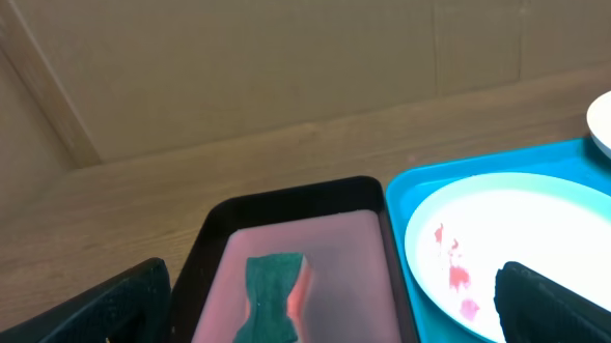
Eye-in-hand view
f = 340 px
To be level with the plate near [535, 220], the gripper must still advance eighteen centimetres.
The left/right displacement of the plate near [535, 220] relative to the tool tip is nineteen centimetres to the right.
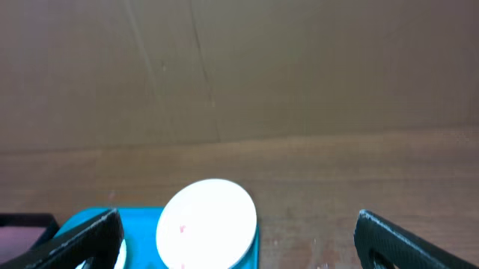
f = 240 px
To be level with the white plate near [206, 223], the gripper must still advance twenty-eight centimetres.
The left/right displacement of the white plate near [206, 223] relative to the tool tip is six centimetres to the left.
